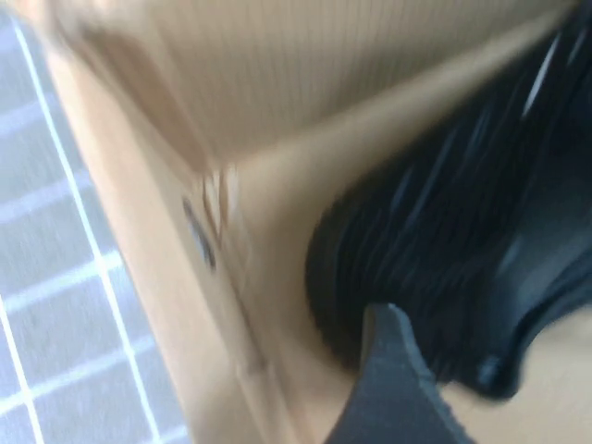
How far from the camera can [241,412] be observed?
125 millimetres

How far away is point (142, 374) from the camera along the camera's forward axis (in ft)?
0.81

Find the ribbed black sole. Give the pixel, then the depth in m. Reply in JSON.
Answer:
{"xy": [417, 269], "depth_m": 0.183}

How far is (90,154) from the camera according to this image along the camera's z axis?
125 millimetres

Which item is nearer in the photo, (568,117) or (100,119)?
(100,119)

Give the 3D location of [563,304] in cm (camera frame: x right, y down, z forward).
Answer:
(8.1, 2.1, 17.0)

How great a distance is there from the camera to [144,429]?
0.795 feet

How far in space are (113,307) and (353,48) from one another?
0.15m

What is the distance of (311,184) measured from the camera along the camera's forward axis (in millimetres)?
250

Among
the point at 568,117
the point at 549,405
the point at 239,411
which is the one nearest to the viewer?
the point at 239,411

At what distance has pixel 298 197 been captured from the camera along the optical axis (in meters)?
0.25

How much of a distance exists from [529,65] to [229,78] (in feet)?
0.35

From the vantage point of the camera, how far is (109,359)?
9.78 inches

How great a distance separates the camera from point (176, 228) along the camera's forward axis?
137 mm

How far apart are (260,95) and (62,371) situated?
150mm

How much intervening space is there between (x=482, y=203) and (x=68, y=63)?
0.13 meters

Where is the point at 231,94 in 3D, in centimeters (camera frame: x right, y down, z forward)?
(-2.0, -4.7, 18.8)

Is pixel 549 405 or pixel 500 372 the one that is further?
pixel 549 405
